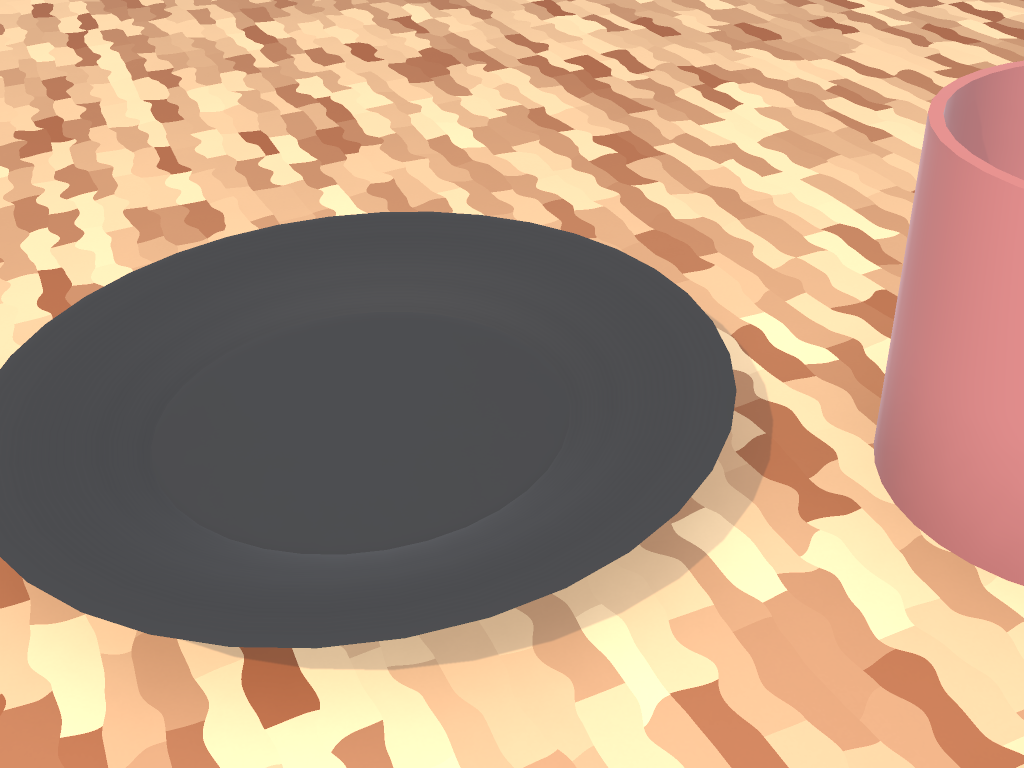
Distance of the plate at (355, 429) from the lens?
(1) 638 mm (2) 294 mm
Answer:
(2)
Give me the range from the camera to pixel (702, 431).
(1) 123 mm (2) 181 mm (3) 267 mm (4) 394 mm
Answer:
(3)
Is pixel (108, 276) or is pixel (623, 333) the farther one from the camera?
(1) pixel (623, 333) (2) pixel (108, 276)
Answer:
(2)
Compute the norm of the vector from the plate at (355, 429) to pixel (18, 459).
(1) 79 mm (2) 169 mm
Answer:
(1)
Could you estimate how far pixel (924, 458) is from the camera?
(1) 364 mm (2) 253 mm (3) 524 mm
Answer:
(2)
What's the camera's distance to pixel (854, 365)?
(1) 317 mm (2) 549 mm (3) 951 mm
Answer:
(1)
